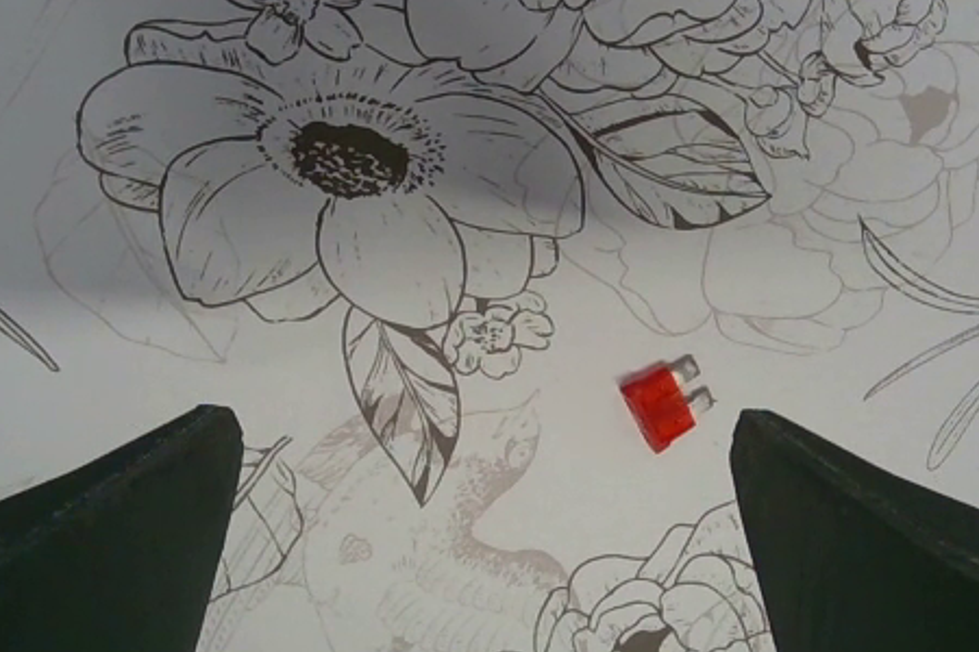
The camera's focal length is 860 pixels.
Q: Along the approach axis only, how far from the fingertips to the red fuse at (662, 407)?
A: The red fuse at (662, 407): 0.033 m.
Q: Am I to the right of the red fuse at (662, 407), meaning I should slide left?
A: No.
